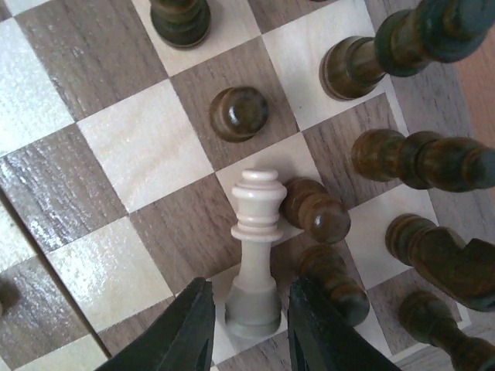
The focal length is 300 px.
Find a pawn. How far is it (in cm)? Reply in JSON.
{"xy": [310, 209], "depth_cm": 7.5}
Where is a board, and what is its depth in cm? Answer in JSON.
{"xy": [119, 175], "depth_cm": 9.0}
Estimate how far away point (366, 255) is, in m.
0.105
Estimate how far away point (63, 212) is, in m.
0.090
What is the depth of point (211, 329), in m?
0.090
